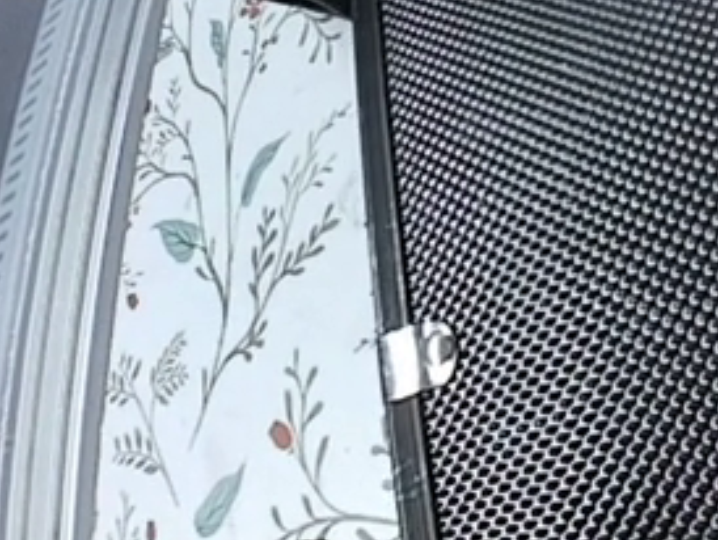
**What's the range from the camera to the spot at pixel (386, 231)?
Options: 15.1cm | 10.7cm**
15.1cm

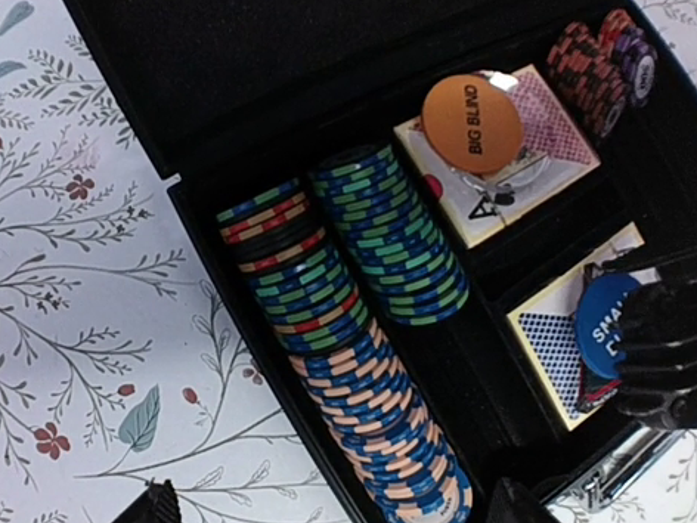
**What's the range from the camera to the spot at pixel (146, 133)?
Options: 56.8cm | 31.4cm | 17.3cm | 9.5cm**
17.3cm

